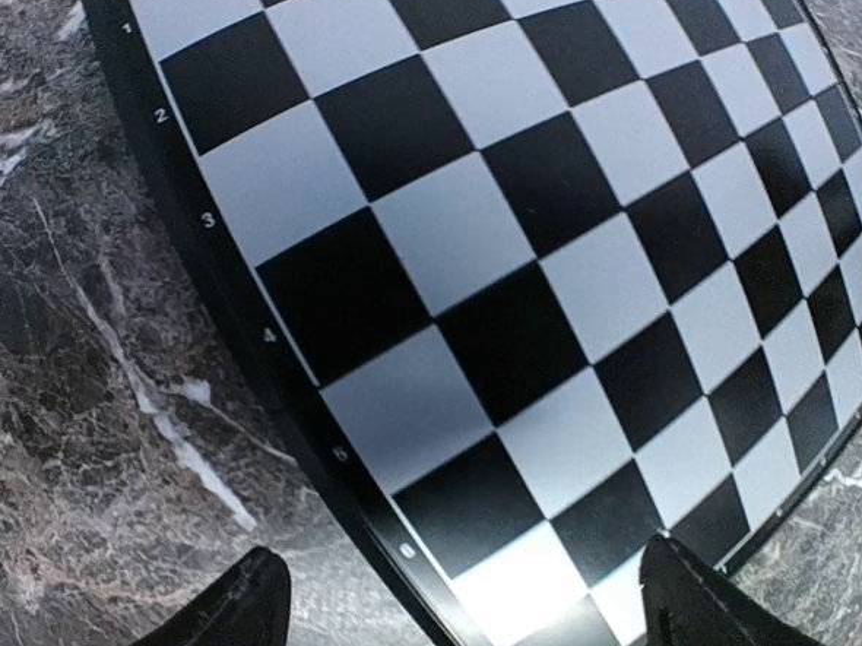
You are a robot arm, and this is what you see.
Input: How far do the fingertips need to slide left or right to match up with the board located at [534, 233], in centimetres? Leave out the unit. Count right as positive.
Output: 1.8
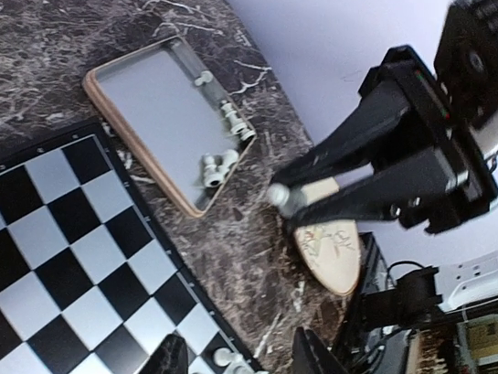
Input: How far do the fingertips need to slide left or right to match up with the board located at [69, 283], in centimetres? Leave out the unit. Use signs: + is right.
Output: -10.8
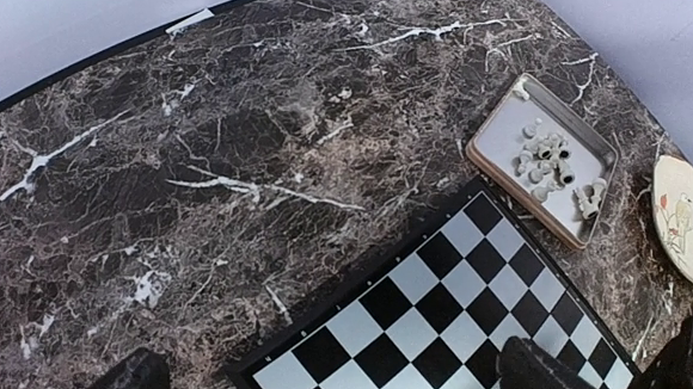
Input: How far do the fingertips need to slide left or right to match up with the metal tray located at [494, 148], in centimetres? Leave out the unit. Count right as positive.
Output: 17.5
